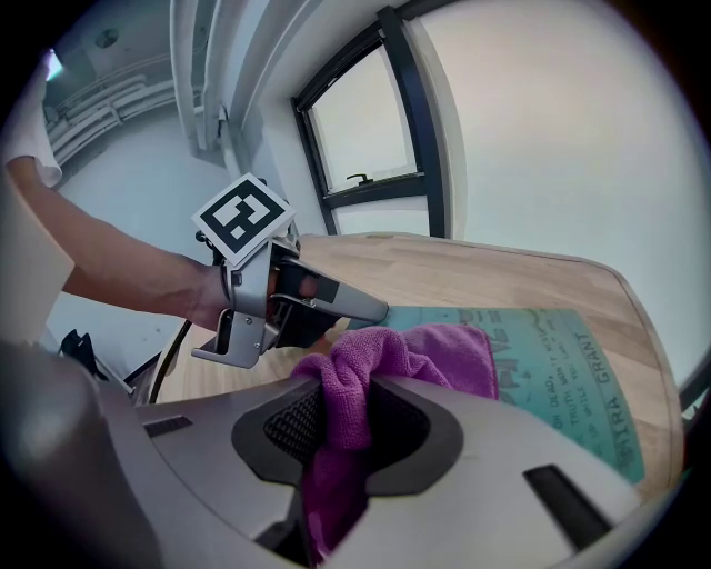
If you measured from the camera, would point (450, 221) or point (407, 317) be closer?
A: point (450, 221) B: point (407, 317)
B: point (407, 317)

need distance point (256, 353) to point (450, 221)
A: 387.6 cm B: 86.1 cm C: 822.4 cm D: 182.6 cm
B: 86.1 cm

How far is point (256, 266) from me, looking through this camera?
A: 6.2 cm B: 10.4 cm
B: 10.4 cm

